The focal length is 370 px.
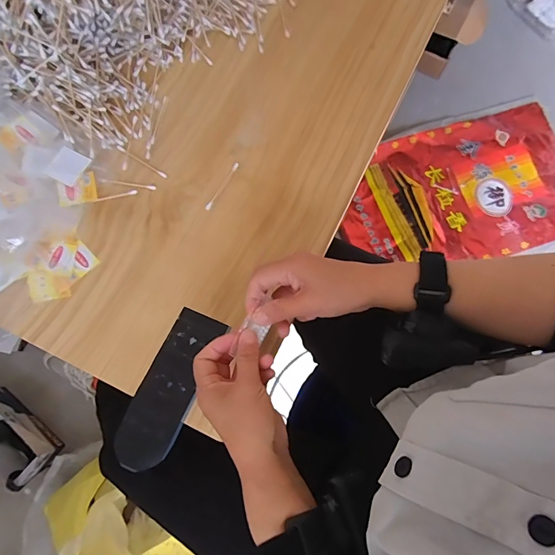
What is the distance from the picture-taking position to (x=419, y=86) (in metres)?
1.163

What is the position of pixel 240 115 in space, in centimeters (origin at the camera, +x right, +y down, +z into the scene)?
(-4.9, -21.4, 51.0)

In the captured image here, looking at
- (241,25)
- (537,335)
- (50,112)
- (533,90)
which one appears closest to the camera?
(537,335)

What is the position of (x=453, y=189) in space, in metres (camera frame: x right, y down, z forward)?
(0.501, -0.248, 1.074)

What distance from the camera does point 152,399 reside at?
408mm

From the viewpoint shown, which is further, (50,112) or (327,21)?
(327,21)

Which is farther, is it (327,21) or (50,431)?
(50,431)

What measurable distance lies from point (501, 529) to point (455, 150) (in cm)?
112.8

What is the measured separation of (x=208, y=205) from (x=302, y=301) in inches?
8.04

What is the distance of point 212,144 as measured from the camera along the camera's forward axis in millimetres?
496

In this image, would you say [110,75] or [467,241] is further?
[467,241]

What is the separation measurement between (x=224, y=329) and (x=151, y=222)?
6.22 inches

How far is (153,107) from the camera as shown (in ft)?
1.658

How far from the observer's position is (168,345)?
0.420 meters

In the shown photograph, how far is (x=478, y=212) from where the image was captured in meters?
1.047

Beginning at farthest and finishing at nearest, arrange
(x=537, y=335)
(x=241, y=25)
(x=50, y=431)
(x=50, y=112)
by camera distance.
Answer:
(x=50, y=431) → (x=241, y=25) → (x=50, y=112) → (x=537, y=335)

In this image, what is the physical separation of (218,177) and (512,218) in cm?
92.1

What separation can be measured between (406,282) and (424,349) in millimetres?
57

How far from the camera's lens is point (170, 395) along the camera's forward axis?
40.8cm

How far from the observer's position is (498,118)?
112.9cm

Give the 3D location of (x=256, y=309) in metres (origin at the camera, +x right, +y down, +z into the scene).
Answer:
(-0.019, 0.030, 0.345)

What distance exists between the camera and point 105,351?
1.369 ft

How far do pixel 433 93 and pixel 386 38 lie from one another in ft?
2.394
